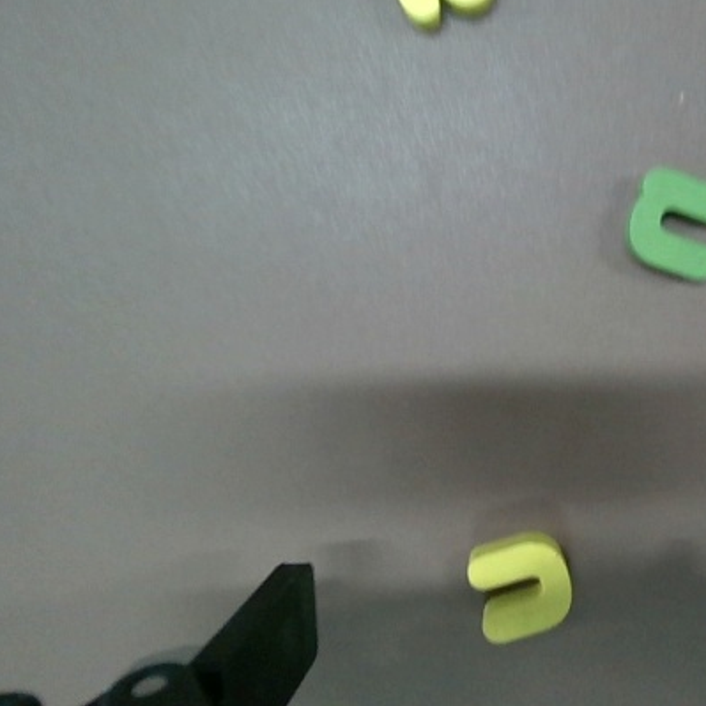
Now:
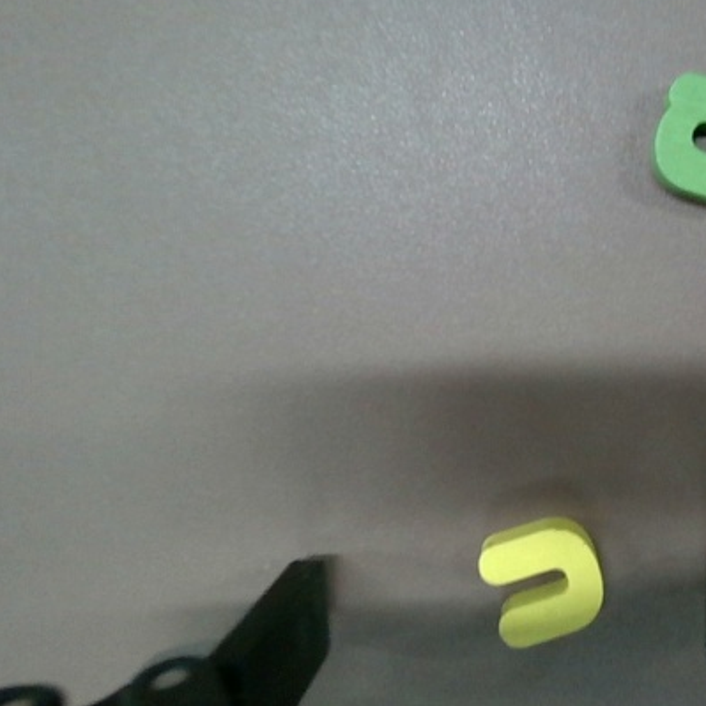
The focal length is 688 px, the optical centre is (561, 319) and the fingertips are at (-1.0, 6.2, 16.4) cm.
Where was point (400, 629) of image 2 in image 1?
[389, 615]
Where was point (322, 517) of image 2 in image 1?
[318, 513]
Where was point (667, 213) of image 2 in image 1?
[637, 281]
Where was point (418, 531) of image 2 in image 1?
[407, 524]
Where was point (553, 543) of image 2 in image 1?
[530, 554]
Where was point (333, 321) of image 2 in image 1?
[340, 356]
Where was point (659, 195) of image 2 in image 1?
[630, 266]
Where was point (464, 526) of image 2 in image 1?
[451, 522]
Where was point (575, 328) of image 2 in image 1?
[556, 371]
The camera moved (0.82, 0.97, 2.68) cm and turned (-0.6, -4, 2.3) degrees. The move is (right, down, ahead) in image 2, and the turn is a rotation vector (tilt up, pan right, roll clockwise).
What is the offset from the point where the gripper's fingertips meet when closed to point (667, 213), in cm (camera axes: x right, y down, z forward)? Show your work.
Match in image 1: (637, 281)
Lens distortion: small
Corrected for the turn = (637, 281) rotated by (0.6, 4, -2.3) degrees = (684, 269)
Parallax in y = 269 − 213 = 56 px
Pixels from centre = 269 − 319 = -50 px
Depth = (focal length × move down − pixels from centre × move ahead) / parallax = (688 × 0.97 − (-50) × 2.68) / 56 = (667.36 − (-134)) / 56 = 801.36 / 56 = 14.3 cm
Right of the camera = (x − centre x) × depth / focal length = (667 − 561) × 14.3 / 688 = 2.2 cm
Down from the camera = (y − centre y) × depth / focal length = (213 − 319) × 14.3 / 688 = -2.2 cm
From the fingertips = (right, down, depth) − fingertips = (2.2, -2.2, 14.3) − (-1.0, 6.2, 16.4) = (3.2, -8.4, -2.1) cm
Would the fingertips close on that exact spot? no
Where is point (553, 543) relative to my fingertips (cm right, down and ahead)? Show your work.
Match in image 1: (530, 554)
Lens distortion: small
Corrected for the turn = (530, 554) rotated by (0.6, 4, -2.3) degrees = (587, 546)
Parallax in x = 587 − 553 = 34 px
Pixels from centre = 587 − 561 = 26 px
Depth = (focal length × move right − pixels from centre × move ahead) / parallax = (688 × 0.82 − 26 × 2.68) / 34 = (564.16 − 69.68) / 34 = 494.48 / 34 = 14.5 cm
Right of the camera = (x − centre x) × depth / focal length = (553 − 561) × 14.5 / 688 = -0.2 cm
Down from the camera = (y − centre y) × depth / focal length = (543 − 319) × 14.5 / 688 = 4.7 cm
From the fingertips = (right, down, depth) − fingertips = (-0.2, 4.7, 14.5) − (-1.0, 6.2, 16.4) = (0.8, -1.5, -1.9) cm
Would the fingertips close on that exact spot? maybe
